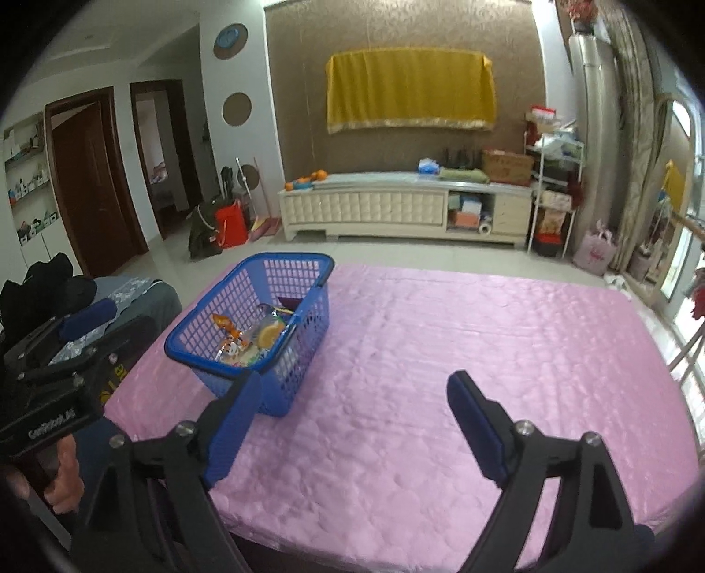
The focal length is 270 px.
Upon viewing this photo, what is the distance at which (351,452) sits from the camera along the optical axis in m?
0.285

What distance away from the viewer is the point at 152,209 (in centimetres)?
223.5

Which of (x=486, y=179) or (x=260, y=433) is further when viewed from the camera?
(x=486, y=179)

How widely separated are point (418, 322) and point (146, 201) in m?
3.067

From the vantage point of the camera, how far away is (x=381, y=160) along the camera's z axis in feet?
5.745

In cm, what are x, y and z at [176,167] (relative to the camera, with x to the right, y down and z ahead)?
(-241.7, -180.1, 275.0)

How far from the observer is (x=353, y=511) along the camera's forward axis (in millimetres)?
222

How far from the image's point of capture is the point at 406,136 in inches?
63.19

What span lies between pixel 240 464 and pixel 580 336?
1.967ft

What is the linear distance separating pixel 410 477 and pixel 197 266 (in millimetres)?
2010

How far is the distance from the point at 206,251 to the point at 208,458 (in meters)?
2.113

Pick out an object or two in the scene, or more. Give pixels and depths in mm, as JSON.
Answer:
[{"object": "pink tablecloth", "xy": [485, 344], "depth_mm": 407}]

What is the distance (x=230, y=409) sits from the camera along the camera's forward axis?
8.2 cm

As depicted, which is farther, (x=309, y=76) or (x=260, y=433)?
(x=309, y=76)

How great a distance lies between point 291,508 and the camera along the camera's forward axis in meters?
0.225

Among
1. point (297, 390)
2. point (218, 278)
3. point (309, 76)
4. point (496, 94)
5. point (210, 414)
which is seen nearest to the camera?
point (210, 414)

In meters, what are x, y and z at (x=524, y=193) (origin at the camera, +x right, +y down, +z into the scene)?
(1.058, -0.659, 1.331)

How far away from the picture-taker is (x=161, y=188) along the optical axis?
129.23 inches
